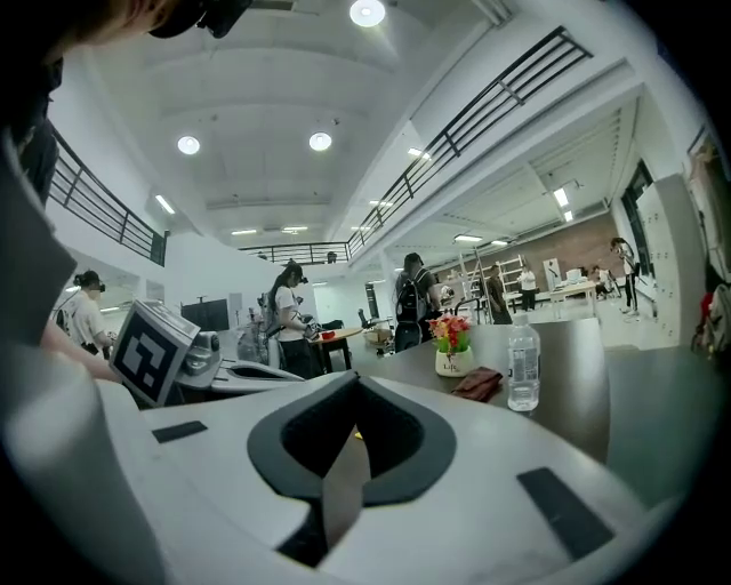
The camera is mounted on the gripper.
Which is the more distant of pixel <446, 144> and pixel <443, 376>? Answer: pixel <446, 144>
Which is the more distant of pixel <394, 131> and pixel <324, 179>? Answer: pixel <324, 179>
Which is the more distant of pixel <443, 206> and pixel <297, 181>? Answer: pixel <297, 181>
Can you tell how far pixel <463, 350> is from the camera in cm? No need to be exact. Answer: 47
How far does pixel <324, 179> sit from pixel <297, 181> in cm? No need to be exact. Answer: 91
